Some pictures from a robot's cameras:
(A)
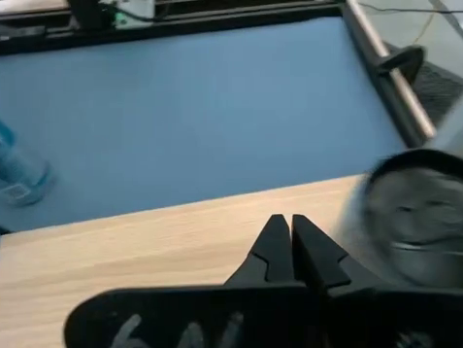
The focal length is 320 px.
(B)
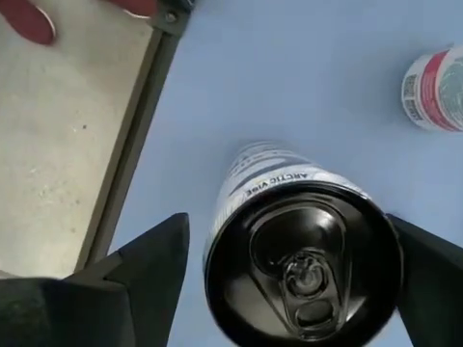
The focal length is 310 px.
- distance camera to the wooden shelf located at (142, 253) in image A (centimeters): 25.9
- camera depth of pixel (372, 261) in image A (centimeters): 9.7
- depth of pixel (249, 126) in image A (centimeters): 37.4
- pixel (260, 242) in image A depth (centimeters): 8.1
